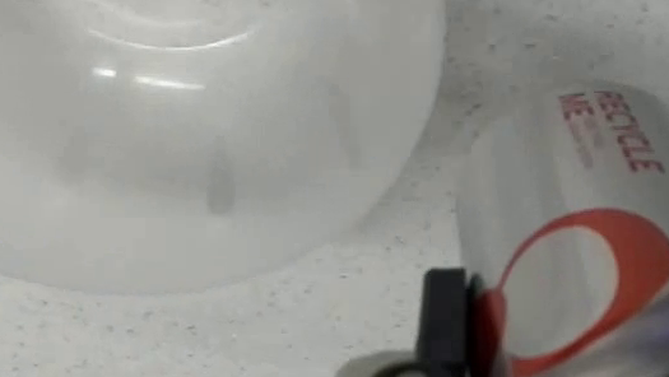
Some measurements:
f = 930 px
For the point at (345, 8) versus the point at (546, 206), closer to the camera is the point at (546, 206).
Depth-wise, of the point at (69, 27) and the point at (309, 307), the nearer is the point at (69, 27).
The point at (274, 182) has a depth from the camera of 336 millimetres.
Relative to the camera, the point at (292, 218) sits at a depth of 322 millimetres.
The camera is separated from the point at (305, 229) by 316 millimetres.
